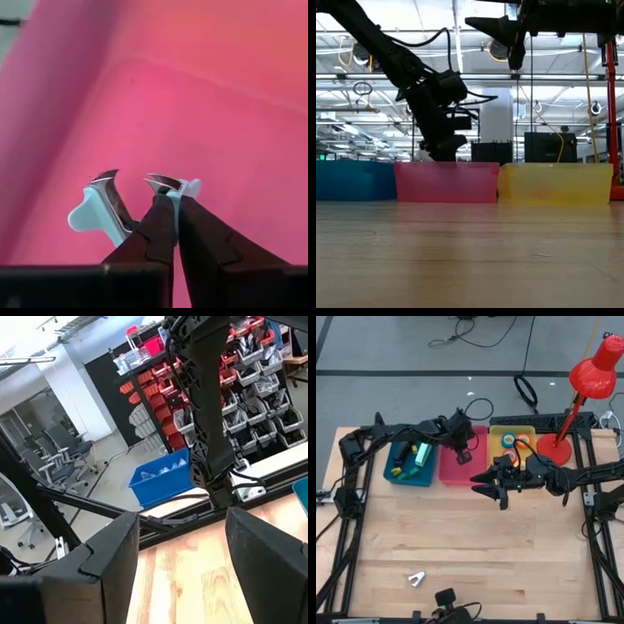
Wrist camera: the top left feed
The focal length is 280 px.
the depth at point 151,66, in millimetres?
It's about 168 mm away.
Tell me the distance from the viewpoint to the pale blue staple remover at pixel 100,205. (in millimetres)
Somewhere near 130 mm.
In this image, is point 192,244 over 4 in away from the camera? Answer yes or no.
No.
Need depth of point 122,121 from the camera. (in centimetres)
The depth is 16.3 cm.
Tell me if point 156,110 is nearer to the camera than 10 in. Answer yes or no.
Yes.
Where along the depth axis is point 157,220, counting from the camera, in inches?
Estimated at 3.2 in.
